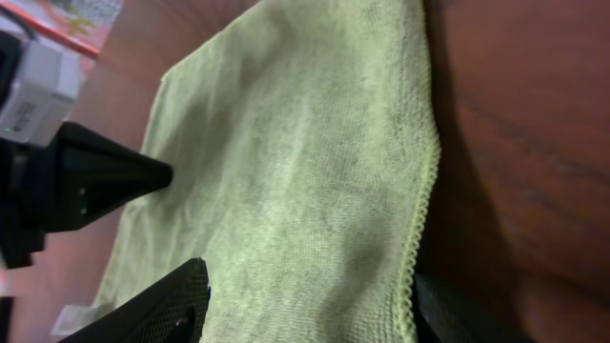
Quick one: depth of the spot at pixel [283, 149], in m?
0.170m

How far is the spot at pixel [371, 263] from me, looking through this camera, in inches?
4.6in

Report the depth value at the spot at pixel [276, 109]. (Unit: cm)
18.6cm

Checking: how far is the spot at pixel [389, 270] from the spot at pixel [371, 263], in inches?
0.3in

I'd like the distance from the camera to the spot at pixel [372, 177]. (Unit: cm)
12.7cm

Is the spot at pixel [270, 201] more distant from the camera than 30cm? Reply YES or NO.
NO

